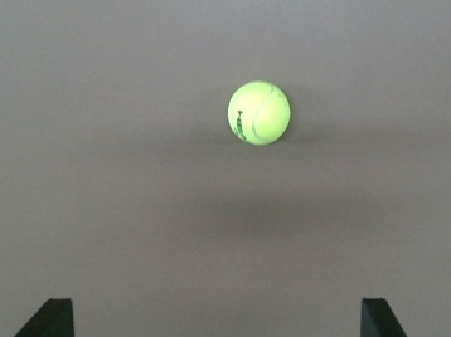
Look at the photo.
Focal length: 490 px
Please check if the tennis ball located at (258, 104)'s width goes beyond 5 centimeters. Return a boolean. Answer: true
